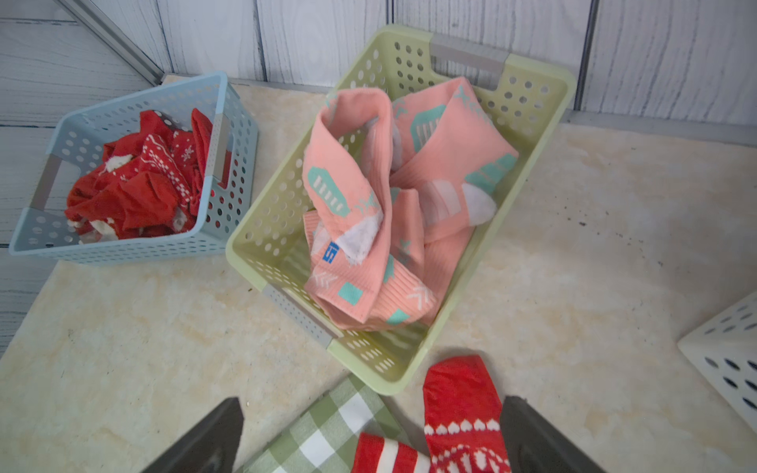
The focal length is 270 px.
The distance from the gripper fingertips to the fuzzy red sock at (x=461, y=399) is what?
The separation between the fingertips and the fuzzy red sock at (x=461, y=399) measures 17.7 centimeters.
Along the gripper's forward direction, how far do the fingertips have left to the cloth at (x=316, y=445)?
Depth-wise, along the approach, the cloth at (x=316, y=445) lies in front of the fingers by 8.4 centimeters.
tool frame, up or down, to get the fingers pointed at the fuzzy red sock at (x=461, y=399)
To aim directly at the fuzzy red sock at (x=461, y=399), the end effector must shift, in its own frame, down.
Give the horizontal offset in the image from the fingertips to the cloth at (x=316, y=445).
The lateral shift required before the jaws line up with the cloth at (x=316, y=445) is 5.5 centimeters left.
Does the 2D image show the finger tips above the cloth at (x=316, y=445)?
Yes.
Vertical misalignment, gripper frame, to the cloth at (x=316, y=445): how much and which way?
On the wrist cam picture, the cloth at (x=316, y=445) is away from where the fingers aim, vertically, by 17.6 centimeters down.
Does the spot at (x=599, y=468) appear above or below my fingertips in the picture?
In the picture, the spot at (x=599, y=468) is below the fingertips.
